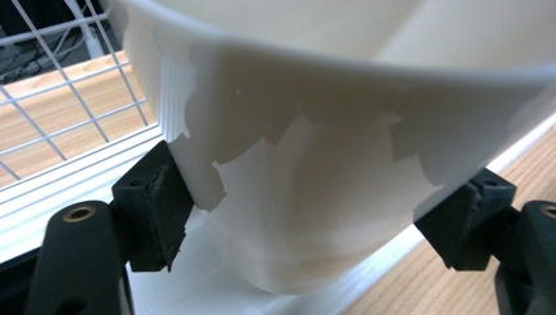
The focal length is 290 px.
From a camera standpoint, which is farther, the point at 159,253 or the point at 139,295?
the point at 139,295

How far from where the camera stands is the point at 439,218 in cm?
8.2

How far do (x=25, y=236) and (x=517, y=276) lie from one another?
0.198 m

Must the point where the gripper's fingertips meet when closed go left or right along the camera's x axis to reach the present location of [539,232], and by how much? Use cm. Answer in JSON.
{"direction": "right", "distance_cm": 4.6}

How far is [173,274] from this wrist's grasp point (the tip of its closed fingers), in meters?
0.077

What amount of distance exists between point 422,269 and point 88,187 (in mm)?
184

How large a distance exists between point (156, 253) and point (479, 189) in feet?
0.275

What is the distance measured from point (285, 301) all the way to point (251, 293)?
0.049 feet

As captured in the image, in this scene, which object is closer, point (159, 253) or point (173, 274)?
point (159, 253)

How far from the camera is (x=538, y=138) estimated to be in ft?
0.653

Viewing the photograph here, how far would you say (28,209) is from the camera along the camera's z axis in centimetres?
15.2

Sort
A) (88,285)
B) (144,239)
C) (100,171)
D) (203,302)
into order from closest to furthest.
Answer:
1. (88,285)
2. (144,239)
3. (203,302)
4. (100,171)

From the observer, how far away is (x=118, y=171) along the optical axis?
16.3 centimetres

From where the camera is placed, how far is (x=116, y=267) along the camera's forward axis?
5.2cm

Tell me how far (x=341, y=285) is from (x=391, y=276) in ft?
0.107

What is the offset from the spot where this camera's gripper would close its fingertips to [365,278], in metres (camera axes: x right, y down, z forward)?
(0.028, 0.051, 0.013)

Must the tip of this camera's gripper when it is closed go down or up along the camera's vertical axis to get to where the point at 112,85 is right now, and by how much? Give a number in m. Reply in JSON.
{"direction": "up", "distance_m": 0.061}

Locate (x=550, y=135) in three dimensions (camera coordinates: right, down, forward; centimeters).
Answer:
(19.3, -1.6, 20.1)

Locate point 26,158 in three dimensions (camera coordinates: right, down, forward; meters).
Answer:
(-0.161, 0.000, 0.181)

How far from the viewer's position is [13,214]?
150 mm

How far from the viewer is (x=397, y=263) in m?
0.144

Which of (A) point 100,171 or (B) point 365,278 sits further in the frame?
(A) point 100,171

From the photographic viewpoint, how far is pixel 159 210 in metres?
0.072

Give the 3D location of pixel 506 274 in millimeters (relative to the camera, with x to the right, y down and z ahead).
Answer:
(55, 28, 68)

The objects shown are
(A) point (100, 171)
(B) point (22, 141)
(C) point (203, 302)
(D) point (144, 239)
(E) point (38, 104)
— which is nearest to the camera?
(D) point (144, 239)

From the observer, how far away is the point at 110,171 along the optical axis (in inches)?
6.47

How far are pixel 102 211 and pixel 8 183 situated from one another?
0.156 meters
